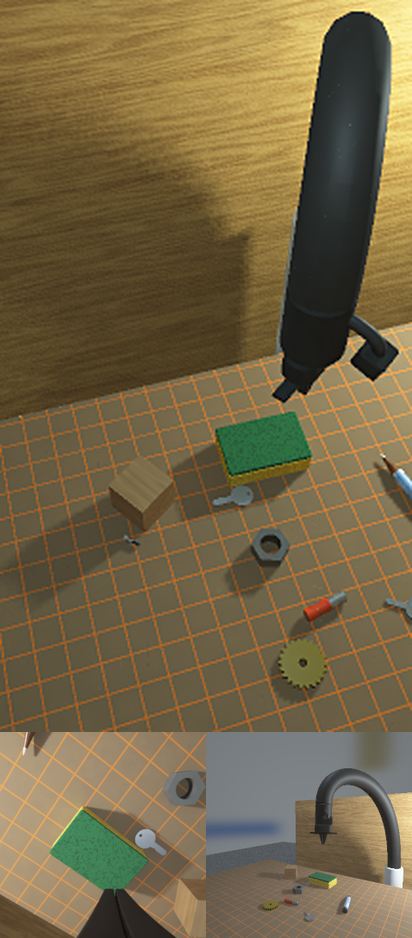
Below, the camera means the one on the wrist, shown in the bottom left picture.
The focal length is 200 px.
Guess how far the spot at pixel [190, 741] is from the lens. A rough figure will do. 0.25 metres
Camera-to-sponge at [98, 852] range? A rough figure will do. 0.25 metres
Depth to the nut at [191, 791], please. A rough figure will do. 0.25 metres
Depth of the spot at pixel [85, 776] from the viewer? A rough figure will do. 0.25 metres
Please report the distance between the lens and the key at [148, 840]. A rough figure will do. 0.28 metres
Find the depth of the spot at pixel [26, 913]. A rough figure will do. 0.72 metres
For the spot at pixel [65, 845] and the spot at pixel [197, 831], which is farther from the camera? The spot at pixel [197, 831]
